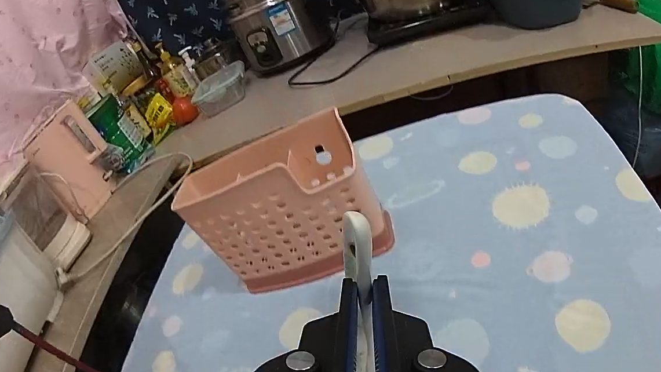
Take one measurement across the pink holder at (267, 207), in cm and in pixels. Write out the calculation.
Physical span ≈ 16.1 cm
Edges: (247, 144), (314, 279)
Span in pixels = √((314 − 247)² + (279 − 144)²) = 151 px
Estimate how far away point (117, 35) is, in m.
0.992
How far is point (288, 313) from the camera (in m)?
0.366
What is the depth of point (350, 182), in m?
0.323
